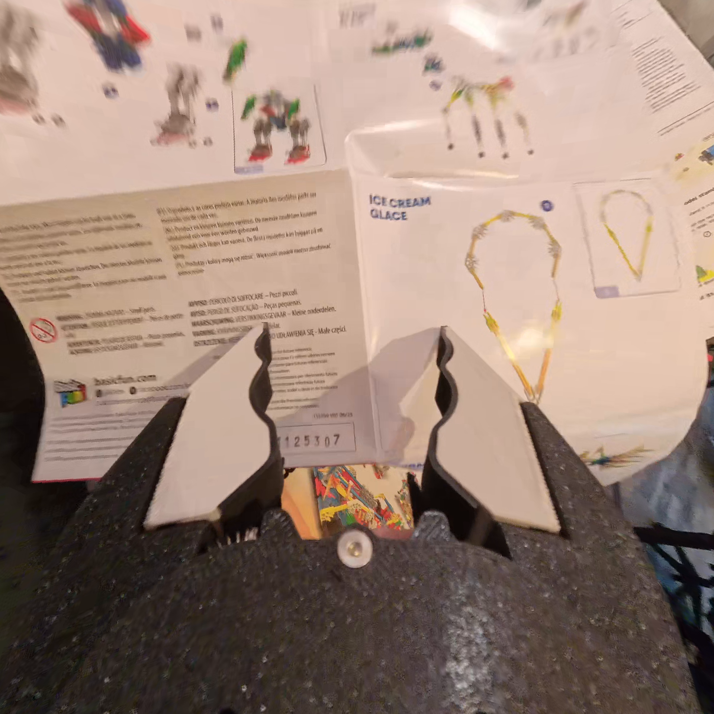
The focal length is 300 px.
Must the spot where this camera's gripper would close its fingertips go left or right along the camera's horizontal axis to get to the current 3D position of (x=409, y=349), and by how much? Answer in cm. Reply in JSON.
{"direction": "right", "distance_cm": 2.6}

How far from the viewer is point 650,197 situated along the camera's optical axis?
15.8 centimetres

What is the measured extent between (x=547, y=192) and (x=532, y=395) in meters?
0.10

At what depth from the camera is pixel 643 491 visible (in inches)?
96.30

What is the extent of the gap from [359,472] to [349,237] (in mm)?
276

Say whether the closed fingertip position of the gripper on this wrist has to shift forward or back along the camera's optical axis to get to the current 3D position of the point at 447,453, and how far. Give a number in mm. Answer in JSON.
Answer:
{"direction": "back", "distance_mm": 79}

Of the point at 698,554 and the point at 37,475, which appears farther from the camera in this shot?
the point at 698,554

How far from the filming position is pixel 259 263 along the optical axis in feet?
0.46

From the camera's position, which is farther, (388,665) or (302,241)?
(302,241)

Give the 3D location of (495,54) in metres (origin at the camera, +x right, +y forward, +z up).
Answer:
(0.075, 0.162, 0.163)

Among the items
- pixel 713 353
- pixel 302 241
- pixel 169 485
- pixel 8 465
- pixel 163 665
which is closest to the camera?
pixel 163 665

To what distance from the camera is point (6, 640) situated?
196mm

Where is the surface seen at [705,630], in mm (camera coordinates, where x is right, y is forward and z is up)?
(2383, 2050, -1871)

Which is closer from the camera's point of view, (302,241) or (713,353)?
(302,241)

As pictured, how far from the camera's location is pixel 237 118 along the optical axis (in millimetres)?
147

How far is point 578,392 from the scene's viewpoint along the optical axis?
0.15 metres

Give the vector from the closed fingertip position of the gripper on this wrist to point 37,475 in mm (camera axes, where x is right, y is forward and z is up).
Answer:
(-172, 8, -78)

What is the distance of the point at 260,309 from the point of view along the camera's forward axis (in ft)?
0.47

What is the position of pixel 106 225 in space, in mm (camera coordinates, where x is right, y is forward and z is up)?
(-115, 138, 61)

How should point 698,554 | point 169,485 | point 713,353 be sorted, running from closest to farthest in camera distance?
point 169,485, point 713,353, point 698,554

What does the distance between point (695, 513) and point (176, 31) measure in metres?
4.39

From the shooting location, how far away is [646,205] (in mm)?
156

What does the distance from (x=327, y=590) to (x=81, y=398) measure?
17.6 centimetres

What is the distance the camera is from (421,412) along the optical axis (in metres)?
0.15

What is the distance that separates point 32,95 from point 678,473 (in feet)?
14.38

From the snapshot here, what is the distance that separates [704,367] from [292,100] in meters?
0.25

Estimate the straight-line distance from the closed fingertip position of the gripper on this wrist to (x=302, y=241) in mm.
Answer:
48
